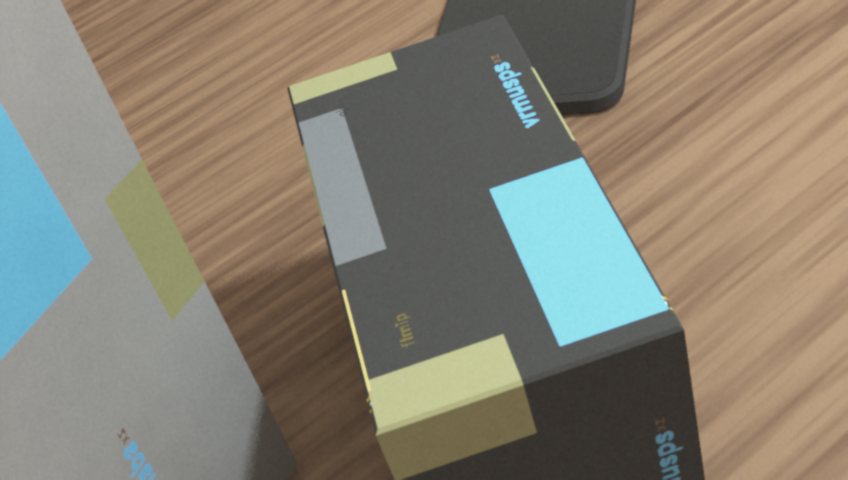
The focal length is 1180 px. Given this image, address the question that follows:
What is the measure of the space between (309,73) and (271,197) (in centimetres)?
7.2

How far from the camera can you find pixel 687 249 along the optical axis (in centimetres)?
33.9

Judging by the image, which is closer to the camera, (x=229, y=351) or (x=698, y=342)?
(x=229, y=351)

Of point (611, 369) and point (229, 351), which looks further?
point (229, 351)

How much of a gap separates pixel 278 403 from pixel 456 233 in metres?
0.099

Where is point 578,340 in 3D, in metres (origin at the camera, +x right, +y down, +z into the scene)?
(0.030, 0.020, 0.230)

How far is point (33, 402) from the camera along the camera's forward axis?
23.1 cm

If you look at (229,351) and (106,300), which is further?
(229,351)

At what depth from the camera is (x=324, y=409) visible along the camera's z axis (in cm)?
32.8

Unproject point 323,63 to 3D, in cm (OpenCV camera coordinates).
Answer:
(-3.9, -6.8, 45.9)

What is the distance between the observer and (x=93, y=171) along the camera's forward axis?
23.5cm

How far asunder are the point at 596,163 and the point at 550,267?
136mm

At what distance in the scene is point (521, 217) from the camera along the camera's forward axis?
26.1cm

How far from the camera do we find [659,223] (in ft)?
1.148

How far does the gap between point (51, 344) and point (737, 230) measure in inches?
7.75

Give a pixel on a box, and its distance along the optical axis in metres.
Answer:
(490, 274), 0.250 metres

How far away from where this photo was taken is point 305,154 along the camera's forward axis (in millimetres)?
298

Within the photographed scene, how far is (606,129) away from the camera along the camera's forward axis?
0.388m
